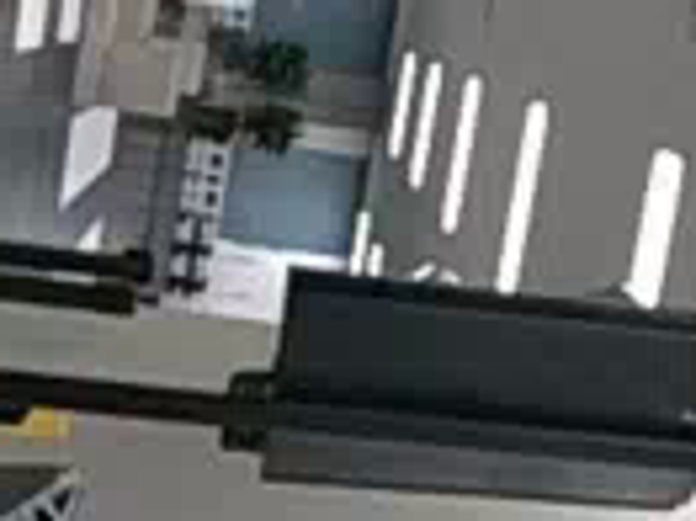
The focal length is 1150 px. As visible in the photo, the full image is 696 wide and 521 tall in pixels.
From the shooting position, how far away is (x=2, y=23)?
4.494 metres

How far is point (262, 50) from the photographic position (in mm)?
10294

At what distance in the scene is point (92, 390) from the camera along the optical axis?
167.1 centimetres

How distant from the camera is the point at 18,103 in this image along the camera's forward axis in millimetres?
4996

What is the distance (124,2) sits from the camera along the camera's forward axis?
21.222ft

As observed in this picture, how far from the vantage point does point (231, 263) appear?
1073.7 cm

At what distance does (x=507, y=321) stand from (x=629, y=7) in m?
3.537

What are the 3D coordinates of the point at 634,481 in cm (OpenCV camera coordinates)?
(45.8, 34.8, 181.7)

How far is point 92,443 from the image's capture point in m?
2.443

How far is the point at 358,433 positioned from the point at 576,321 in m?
0.393

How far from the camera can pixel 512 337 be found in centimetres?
179.6

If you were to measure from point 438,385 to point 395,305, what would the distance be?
0.456ft

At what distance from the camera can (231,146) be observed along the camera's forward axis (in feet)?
33.852

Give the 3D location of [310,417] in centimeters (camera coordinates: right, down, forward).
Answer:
(-4.5, 21.9, 168.5)

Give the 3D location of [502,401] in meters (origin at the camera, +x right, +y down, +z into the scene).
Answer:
(0.240, 0.212, 1.765)

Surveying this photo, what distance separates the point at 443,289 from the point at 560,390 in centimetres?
24.1
